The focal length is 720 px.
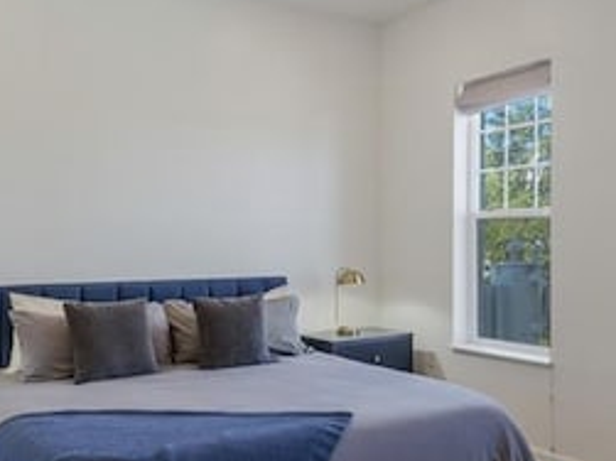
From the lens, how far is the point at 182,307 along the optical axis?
3917 mm

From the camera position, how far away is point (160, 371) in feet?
11.6

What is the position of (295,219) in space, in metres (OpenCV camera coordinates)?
(-0.08, -0.07, 4.83)

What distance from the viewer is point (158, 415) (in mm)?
2620

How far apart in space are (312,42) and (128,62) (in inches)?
51.4

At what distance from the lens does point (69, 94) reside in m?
4.07

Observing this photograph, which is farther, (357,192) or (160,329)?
(357,192)

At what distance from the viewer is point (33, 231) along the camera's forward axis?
3925 millimetres

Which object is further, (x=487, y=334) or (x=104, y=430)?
(x=487, y=334)

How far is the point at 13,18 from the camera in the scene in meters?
3.92

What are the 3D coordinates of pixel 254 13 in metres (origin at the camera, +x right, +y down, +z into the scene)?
(-0.34, -1.38, 4.69)

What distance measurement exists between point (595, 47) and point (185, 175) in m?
2.40

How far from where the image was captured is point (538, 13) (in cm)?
400

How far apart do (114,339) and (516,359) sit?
2.25m

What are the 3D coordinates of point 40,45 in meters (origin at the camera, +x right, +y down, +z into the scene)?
(-1.44, -1.00, 3.99)

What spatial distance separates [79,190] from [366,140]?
2.07 metres

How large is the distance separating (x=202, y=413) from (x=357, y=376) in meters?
0.89

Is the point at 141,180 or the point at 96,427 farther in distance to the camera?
the point at 141,180

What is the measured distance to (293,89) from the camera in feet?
15.9

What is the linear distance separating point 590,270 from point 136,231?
8.30ft

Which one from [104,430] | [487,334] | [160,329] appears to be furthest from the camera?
[487,334]

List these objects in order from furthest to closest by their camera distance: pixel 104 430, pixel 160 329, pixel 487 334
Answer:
pixel 487 334
pixel 160 329
pixel 104 430

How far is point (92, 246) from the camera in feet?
13.4
